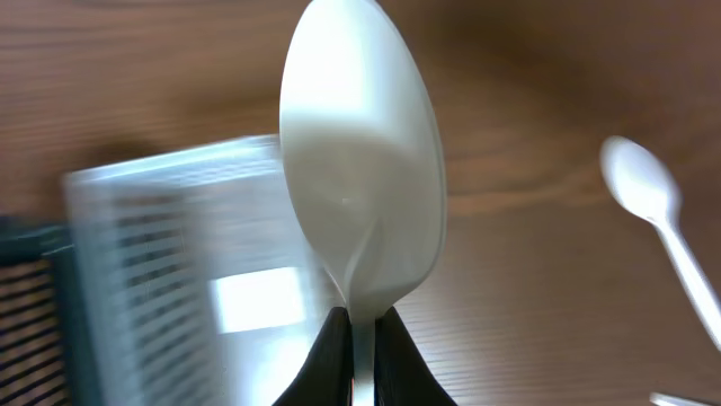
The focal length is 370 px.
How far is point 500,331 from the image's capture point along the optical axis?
277mm

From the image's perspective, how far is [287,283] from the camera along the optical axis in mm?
291

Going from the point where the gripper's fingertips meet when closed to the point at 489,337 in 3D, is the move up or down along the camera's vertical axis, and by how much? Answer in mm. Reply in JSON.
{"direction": "down", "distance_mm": 69}

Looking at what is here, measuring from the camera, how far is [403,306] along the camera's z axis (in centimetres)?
28.4

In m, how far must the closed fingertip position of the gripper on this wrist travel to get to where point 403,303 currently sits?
0.198

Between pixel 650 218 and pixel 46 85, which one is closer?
pixel 650 218

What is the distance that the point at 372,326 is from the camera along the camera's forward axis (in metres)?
0.080

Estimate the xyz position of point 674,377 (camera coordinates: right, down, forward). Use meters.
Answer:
(0.231, 0.128, 0.264)

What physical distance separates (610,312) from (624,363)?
0.039 meters

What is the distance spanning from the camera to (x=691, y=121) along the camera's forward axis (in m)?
0.257

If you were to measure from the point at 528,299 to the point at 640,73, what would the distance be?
0.181 metres

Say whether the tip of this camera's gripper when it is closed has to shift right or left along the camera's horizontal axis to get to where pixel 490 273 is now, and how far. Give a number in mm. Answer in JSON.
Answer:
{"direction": "right", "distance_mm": 101}

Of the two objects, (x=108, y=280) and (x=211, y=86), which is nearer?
(x=108, y=280)

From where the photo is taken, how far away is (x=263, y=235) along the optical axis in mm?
292

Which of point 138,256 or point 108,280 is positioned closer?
point 108,280

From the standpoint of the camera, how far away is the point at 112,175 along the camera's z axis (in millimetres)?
218

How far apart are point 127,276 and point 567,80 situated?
1.092 feet

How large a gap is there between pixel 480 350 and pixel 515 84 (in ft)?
0.663

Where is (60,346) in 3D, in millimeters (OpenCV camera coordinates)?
(-255, 125, 311)

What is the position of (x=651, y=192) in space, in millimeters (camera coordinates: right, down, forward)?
(211, -6, 259)

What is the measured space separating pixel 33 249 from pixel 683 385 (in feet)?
1.674

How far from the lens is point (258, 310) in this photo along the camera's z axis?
0.958ft

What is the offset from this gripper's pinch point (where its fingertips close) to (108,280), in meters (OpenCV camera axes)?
(-0.151, 0.013, 0.126)

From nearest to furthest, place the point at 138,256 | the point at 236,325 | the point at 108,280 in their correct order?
1. the point at 108,280
2. the point at 138,256
3. the point at 236,325

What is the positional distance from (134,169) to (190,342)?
0.483 feet

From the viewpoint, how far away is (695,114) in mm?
256

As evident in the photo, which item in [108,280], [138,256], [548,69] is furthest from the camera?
[548,69]
